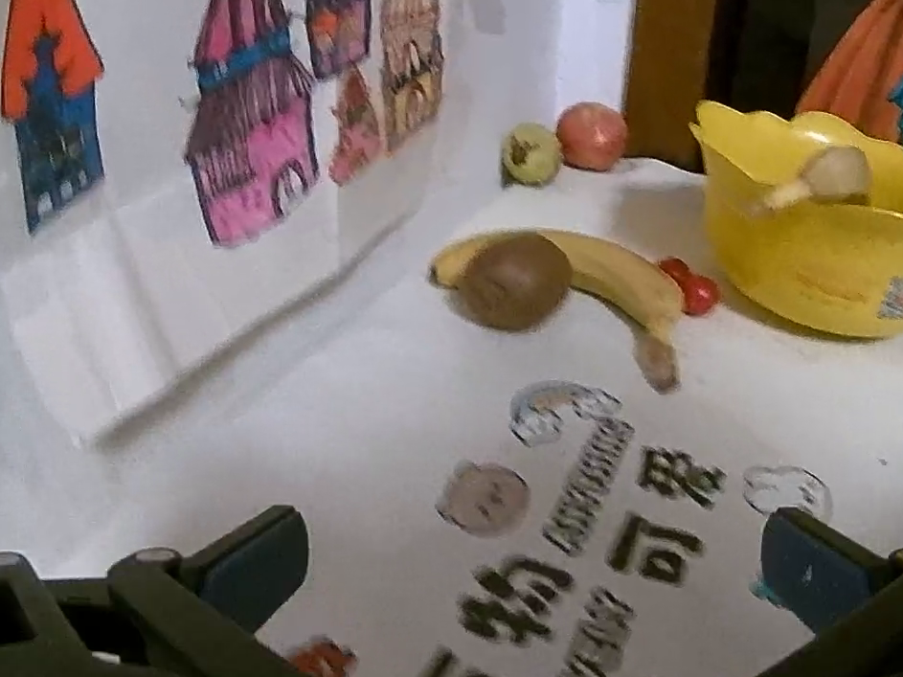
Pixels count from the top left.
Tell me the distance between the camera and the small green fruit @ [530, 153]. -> Roughly 57.2 centimeters.
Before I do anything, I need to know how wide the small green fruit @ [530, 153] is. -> Roughly 5.1 centimeters.
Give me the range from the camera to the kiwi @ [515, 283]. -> Roughly 37.1 centimeters.
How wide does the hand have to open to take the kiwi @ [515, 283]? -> Roughly 6.0 centimeters.
